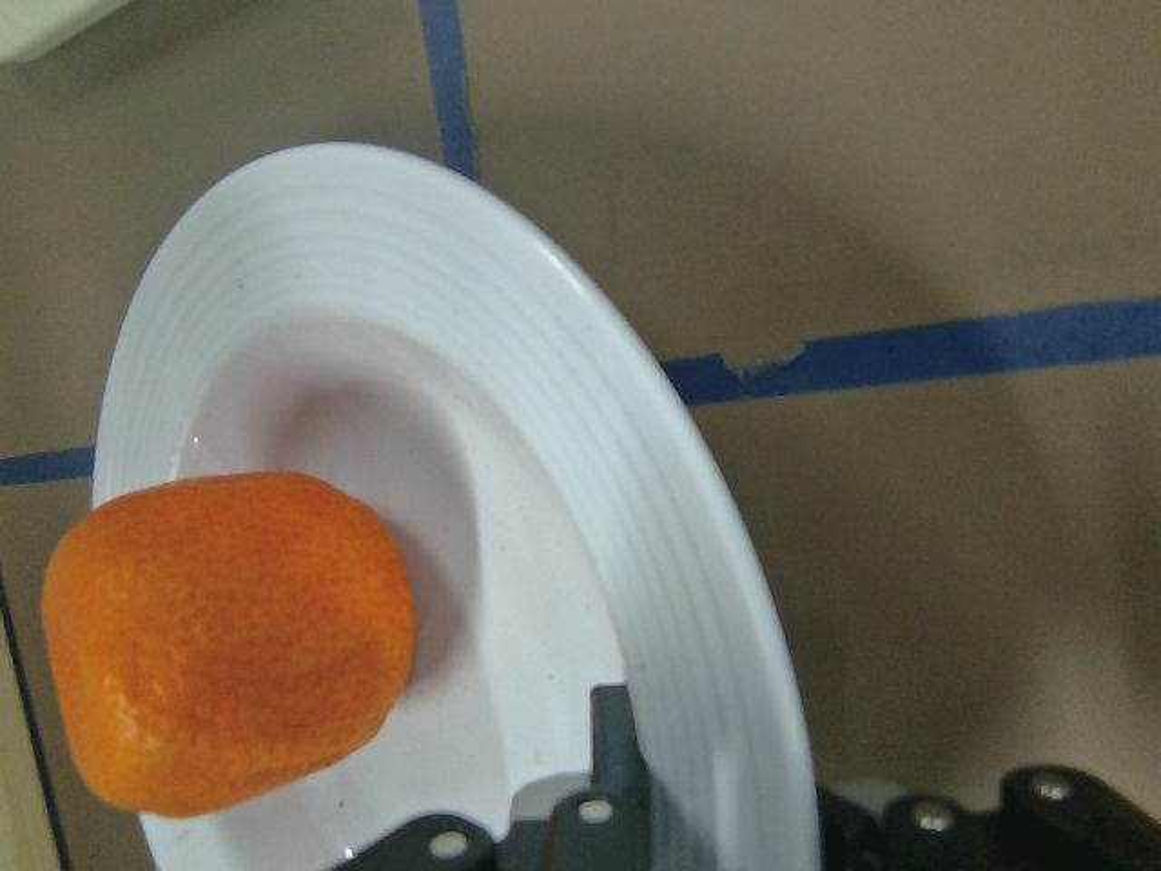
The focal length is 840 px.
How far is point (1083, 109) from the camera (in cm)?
13.5
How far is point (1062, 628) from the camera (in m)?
0.150
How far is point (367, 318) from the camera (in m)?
0.155
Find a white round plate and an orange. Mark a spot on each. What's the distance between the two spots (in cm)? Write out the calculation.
White round plate: pixel (349, 318), depth ≈ 15.9 cm
Orange: pixel (231, 616), depth ≈ 14.9 cm
Difference across the image ≈ 5.7 cm
Depth difference = 15.9 − 14.9 = 1.0 cm
Distance = √(difference across the image² + depth difference²) = √(5.7² + 1.0²) = 5.8 cm
